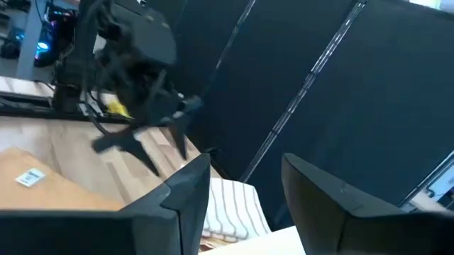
tool-frame planar gripper move to the small label near (29, 178):
left 33.8 centimetres / down 15.5 centimetres
the small label near (29, 178) axial distance ahead of gripper:
22.8 centimetres
